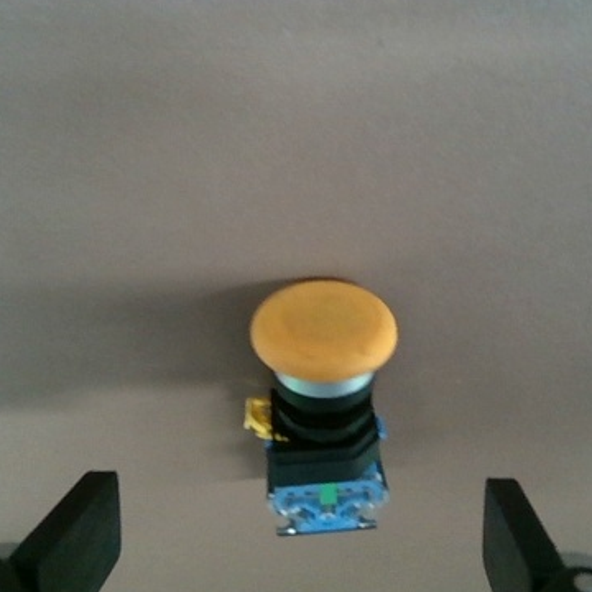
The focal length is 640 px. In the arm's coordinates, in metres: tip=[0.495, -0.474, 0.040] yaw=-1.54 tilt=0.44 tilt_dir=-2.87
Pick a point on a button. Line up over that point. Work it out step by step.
Button: pixel (323, 390)
Going straight down, the gripper lands at: (297, 455)
Gap right in the picture ≈ 0.008 m
Gap up in the picture ≈ 0.027 m
Picture right, in the arm's axes = (cos(yaw), sin(yaw)) = (cos(-1.54), sin(-1.54)) = (0.031, -1.000)
Picture up, in the arm's axes = (-sin(yaw), cos(yaw)) = (1.000, 0.031)
Move = gap right · picture right + gap up · picture up = 0.008 · (0.031, -1.000) + 0.027 · (1.000, 0.031) = (0.027, -0.007) m
New position = tip + move = (0.495, -0.474) + (0.027, -0.007) = (0.522, -0.481) m
Distance to move = √(0.027² + (-0.007)²) = 0.028 m
Already lined up (within 0.02 m)? 0.028 ≥ 0.02, so no
